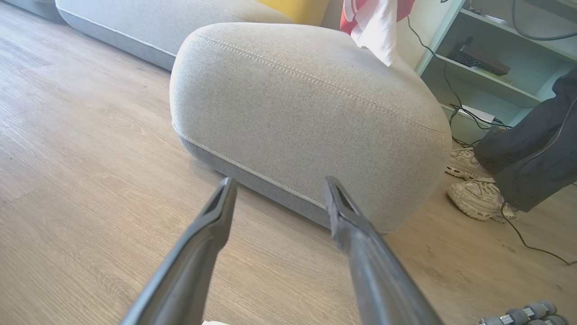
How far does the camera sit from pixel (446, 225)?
70.6 centimetres
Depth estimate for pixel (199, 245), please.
6.8 centimetres
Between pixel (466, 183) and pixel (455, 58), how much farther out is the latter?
59.9 centimetres
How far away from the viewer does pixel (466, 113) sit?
142.8 centimetres
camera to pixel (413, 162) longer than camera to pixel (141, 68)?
No
